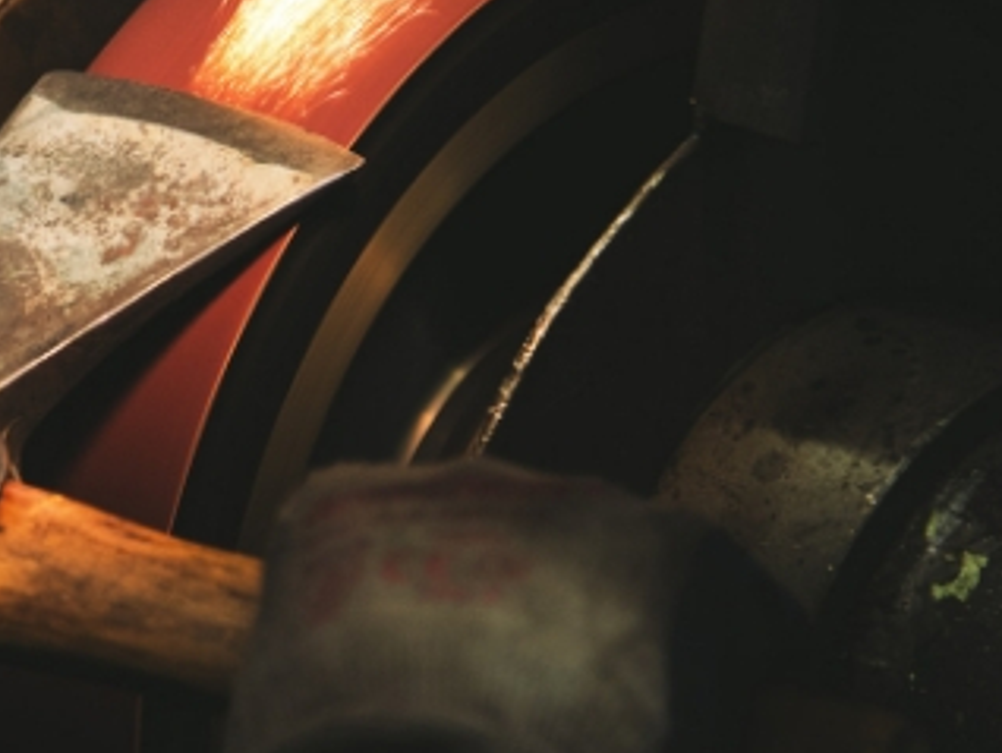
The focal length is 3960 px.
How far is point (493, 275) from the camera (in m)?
1.236
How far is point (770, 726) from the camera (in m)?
0.917
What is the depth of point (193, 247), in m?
1.079
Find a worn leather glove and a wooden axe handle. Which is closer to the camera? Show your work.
Worn leather glove: pixel (502, 653), depth ≈ 87.6 cm
Wooden axe handle: pixel (140, 603), depth ≈ 96.3 cm
Depths: 87.6 < 96.3
Closer: worn leather glove
